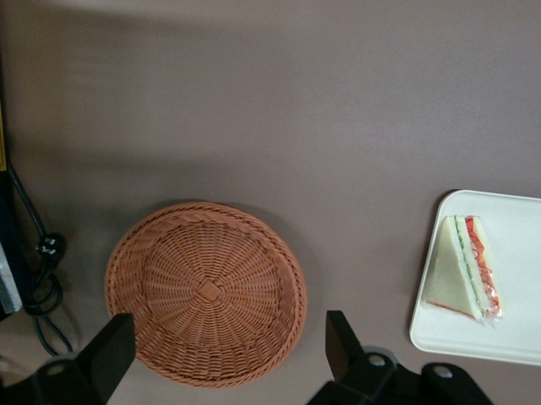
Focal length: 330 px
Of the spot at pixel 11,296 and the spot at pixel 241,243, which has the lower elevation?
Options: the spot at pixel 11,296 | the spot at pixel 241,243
the spot at pixel 241,243
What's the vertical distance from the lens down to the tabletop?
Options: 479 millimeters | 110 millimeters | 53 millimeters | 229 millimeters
479 millimeters
